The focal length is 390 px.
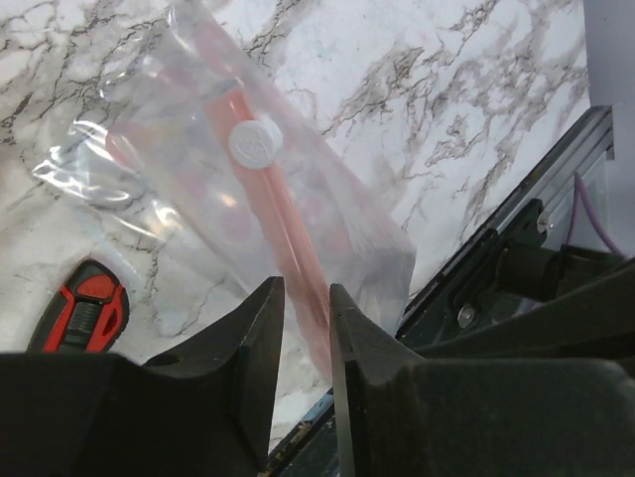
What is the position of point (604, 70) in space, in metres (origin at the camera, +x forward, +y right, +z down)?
(0.533, 0.395, -0.240)

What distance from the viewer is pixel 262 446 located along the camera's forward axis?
11.1cm

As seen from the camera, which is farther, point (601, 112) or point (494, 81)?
point (601, 112)

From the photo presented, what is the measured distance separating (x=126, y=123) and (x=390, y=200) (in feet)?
0.721

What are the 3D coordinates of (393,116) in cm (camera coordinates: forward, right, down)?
(33.1, 6.2, -10.8)

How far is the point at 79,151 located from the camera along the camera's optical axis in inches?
8.07

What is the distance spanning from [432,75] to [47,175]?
12.07 inches

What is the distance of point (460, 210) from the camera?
16.42 inches

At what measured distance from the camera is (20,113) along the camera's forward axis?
188 millimetres

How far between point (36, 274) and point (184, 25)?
0.161 metres

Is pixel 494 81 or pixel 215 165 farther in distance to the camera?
pixel 494 81

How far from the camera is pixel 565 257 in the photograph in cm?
40.6

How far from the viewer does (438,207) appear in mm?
393

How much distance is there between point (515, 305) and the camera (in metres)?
0.514

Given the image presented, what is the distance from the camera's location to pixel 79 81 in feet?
0.651

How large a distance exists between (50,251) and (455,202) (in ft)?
1.163

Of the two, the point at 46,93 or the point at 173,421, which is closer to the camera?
the point at 173,421
